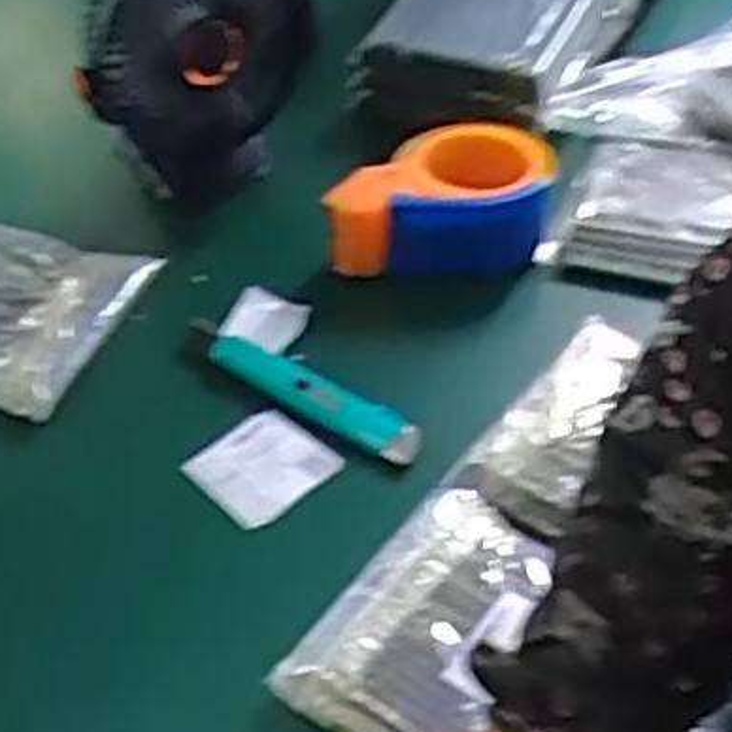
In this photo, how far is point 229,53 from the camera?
761 mm

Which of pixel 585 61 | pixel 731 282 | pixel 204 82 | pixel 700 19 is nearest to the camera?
pixel 731 282

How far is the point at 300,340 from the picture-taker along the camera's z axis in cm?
70.3

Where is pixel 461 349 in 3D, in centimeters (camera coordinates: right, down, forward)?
(5.8, -0.9, 70.0)

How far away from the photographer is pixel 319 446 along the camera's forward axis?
0.65 meters

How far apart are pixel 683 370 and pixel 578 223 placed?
0.38 metres

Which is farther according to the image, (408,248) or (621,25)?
(621,25)

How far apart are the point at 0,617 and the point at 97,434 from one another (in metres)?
0.12

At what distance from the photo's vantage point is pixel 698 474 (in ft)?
1.21

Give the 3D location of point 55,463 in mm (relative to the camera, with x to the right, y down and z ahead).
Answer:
(-189, 59, 654)

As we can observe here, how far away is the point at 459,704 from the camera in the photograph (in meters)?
0.50

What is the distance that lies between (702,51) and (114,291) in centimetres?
41.4

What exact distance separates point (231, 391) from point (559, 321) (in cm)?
21.2

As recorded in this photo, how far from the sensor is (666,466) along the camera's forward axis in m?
0.38

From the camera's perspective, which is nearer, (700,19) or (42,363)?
(42,363)

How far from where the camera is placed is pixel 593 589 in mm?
381

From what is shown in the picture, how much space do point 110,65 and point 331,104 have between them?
0.623 feet

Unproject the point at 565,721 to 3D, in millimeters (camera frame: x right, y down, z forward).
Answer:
(66, 119, 370)

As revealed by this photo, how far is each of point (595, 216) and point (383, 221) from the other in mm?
138

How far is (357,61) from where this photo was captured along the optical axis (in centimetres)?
85.3

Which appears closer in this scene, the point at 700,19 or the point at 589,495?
the point at 589,495

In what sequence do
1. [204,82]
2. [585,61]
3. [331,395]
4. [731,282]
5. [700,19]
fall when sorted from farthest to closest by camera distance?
[700,19] → [585,61] → [204,82] → [331,395] → [731,282]

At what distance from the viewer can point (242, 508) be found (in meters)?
0.63
